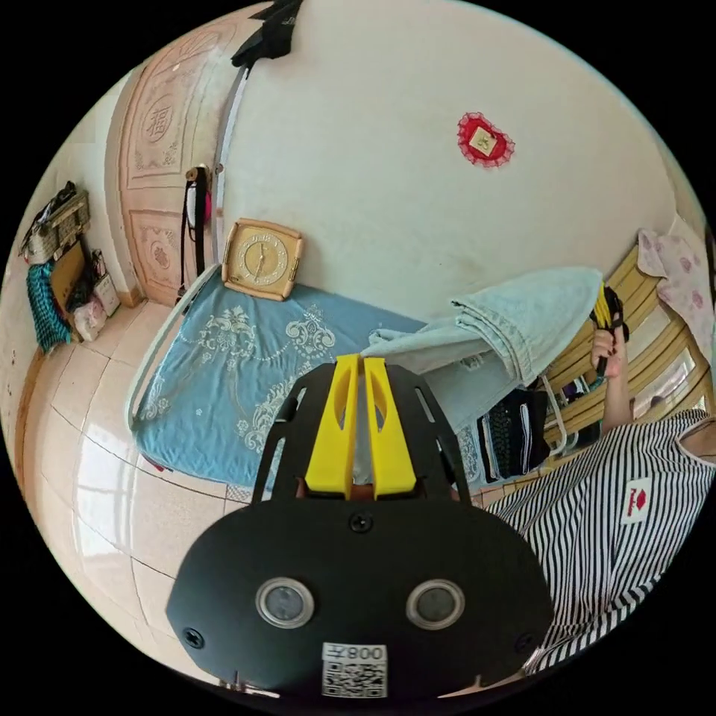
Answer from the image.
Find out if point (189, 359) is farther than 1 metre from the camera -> No.
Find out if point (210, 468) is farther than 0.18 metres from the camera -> Yes.
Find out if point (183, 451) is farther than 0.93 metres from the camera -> No.
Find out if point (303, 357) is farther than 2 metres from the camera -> No.
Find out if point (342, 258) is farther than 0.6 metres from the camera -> Yes.
